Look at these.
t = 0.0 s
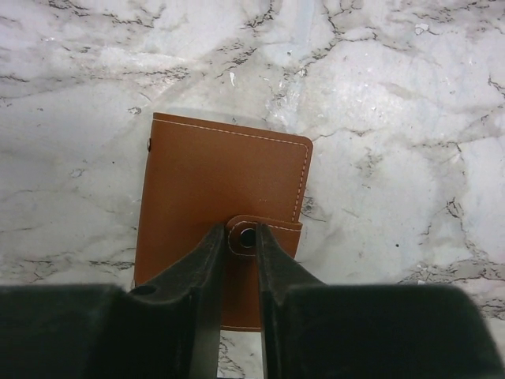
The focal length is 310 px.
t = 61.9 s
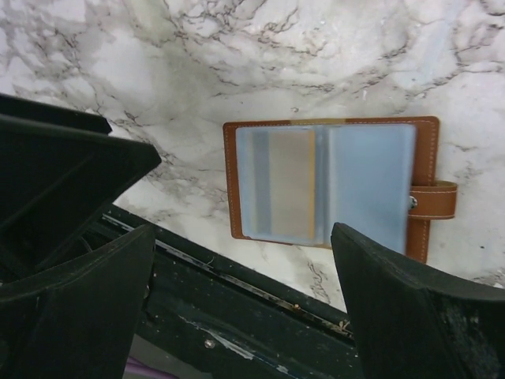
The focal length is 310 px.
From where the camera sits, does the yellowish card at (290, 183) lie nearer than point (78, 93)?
yep
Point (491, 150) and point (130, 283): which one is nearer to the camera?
point (130, 283)
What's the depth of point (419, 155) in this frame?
approx. 19.5 centimetres
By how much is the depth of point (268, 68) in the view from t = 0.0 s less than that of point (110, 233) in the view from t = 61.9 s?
19.4 centimetres
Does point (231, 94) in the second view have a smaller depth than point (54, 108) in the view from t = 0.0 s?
nope
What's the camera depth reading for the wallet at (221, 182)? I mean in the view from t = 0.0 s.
approx. 14.5 centimetres
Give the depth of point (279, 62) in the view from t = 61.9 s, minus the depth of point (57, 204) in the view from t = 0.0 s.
7.4 centimetres
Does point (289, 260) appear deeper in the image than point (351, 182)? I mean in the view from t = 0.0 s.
nope
